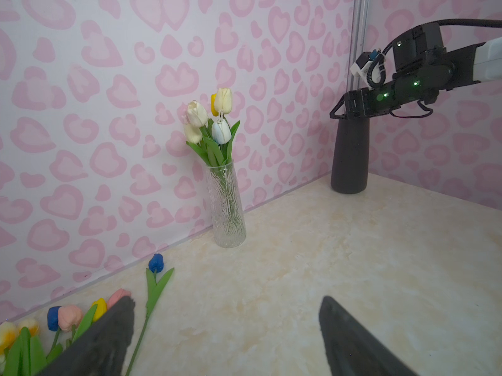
Is it wrong to say the black cylinder at (352, 144) isn't to the left of the broad leaf at (155, 293)?
1: no
2: yes
1
Seen by the camera, which item is not farther left, the thin green stem at (147, 316) or the vase at (226, 217)?
1: the vase
2: the thin green stem
1
If I drag the black cylinder at (352, 144) straight away from the broad leaf at (155, 293), which way does it move in the image, right or left?
1: right
2: left
1
If this photo were rotated 90 degrees clockwise, would the vase at (226, 217) be below or above the thin green stem at (147, 316)?
1: above
2: below
2
If a lamp at the camera lit two equally pale objects, which would get less light, the thin green stem at (147, 316) or the black cylinder at (352, 144)?
1: the thin green stem
2: the black cylinder
2
